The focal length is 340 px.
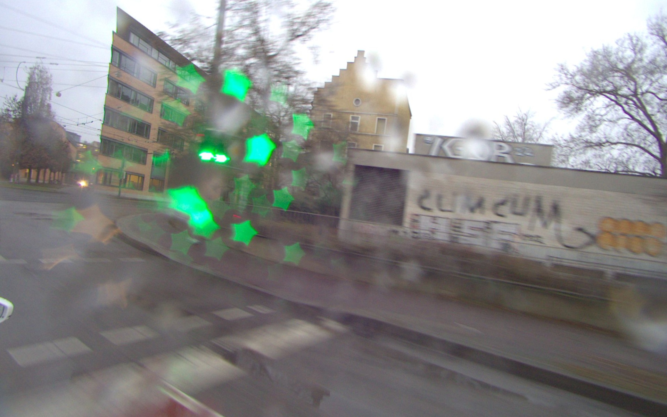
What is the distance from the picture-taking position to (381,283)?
783 centimetres

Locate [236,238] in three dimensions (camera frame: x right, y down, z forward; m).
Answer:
(-2.89, 0.58, 10.06)

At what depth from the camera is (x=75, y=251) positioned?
7579mm

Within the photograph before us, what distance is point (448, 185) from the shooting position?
1784 centimetres

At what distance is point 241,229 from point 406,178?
13.9 metres

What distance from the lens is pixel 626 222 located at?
16187 millimetres

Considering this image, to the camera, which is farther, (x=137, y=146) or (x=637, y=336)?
(x=137, y=146)

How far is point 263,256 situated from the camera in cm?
959

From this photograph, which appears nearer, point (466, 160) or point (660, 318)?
point (660, 318)

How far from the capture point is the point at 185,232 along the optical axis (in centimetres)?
1264

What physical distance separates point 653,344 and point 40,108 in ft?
192

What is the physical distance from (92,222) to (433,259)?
1268cm

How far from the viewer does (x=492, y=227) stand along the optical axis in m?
17.4

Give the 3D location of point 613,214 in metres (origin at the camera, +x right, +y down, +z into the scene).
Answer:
(13.24, -0.14, 16.31)

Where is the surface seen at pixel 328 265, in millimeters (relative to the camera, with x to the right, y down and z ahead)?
(-173, 1140, 8529)

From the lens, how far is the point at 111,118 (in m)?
42.8

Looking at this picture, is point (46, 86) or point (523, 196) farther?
point (46, 86)

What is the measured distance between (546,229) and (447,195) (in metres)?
4.98

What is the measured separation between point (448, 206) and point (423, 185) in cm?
166

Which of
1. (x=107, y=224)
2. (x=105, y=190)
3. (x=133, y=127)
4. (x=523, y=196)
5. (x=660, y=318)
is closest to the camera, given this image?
(x=660, y=318)

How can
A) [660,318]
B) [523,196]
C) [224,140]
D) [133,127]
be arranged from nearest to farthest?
[660,318] < [224,140] < [523,196] < [133,127]

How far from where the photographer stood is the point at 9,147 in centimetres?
3500

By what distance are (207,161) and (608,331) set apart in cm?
937
